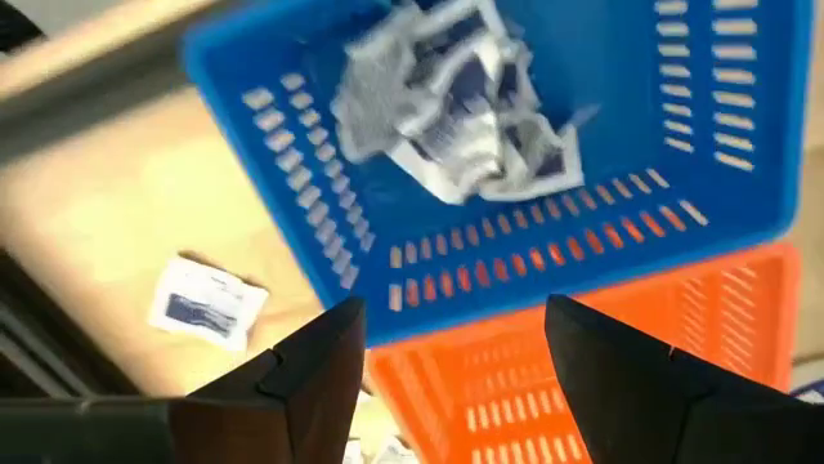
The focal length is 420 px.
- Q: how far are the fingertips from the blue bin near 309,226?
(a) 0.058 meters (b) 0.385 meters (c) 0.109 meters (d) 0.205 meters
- (a)
